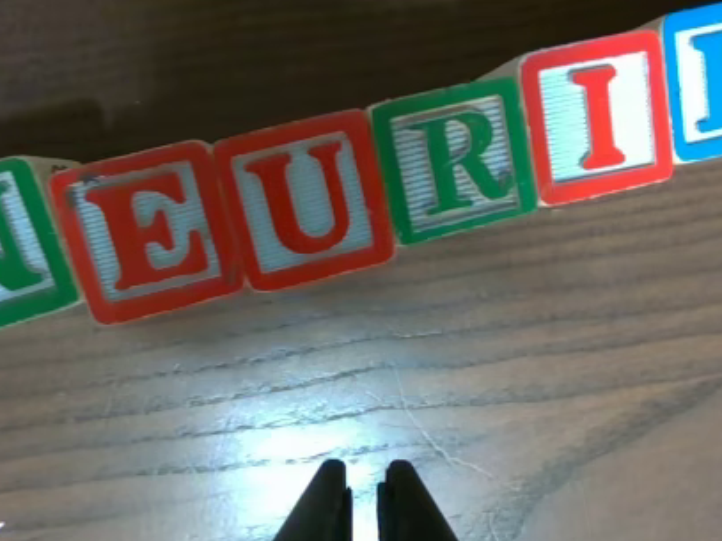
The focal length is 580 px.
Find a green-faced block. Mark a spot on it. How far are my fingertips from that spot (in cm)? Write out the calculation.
Where the fingertips would meet: pixel (355, 493), depth ≈ 9.5 cm
Green-faced block: pixel (449, 132), depth ≈ 11.3 cm
Ahead = object depth − fingertip depth = 11.3 − 9.5 = 1.8 cm
Right of the fingertips ≈ 1.8 cm
Down from the fingertips ≈ -6.5 cm
Total distance = √(ahead² + right² + down²) = √(1.8² + 1.8² + (-6.5)²) = 7.0 cm
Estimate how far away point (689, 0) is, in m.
0.144
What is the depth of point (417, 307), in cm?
14.9
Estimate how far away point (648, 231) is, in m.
0.154
